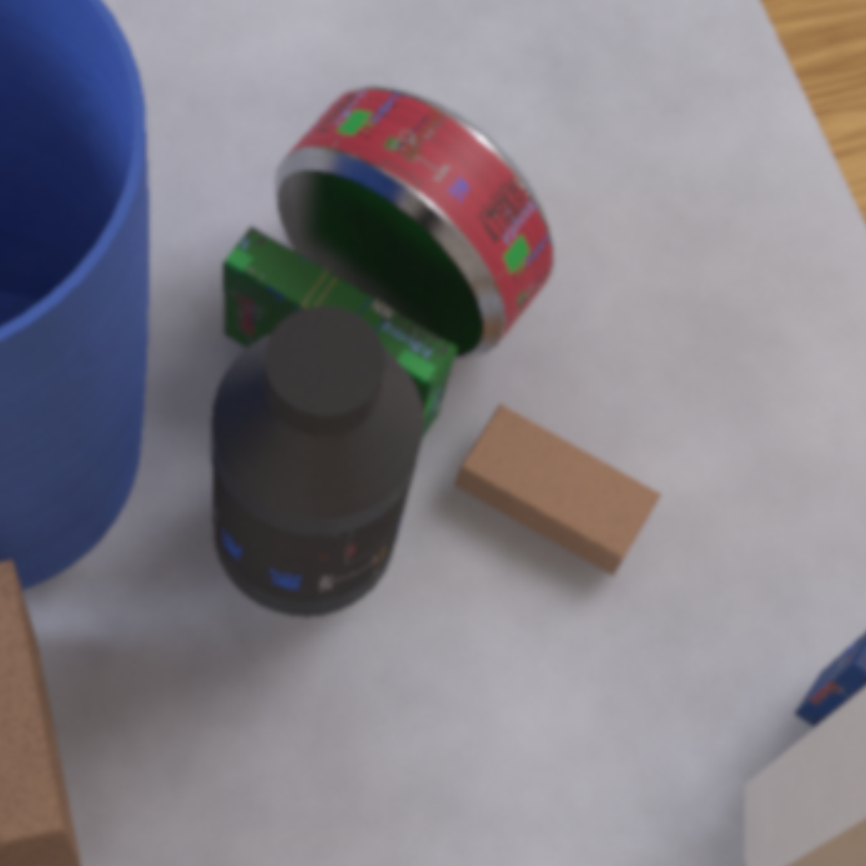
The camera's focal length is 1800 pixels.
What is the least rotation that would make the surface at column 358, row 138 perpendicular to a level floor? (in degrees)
approximately 63 deg

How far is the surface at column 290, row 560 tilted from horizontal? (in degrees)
approximately 90 deg

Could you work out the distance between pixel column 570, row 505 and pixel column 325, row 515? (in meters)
approximately 0.11 m

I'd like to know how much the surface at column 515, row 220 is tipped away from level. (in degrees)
approximately 45 deg

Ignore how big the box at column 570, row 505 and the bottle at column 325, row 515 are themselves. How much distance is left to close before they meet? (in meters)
approximately 0.02 m

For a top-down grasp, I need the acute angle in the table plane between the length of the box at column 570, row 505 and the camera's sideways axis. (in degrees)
approximately 30 deg

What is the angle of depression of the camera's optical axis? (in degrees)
approximately 65 deg

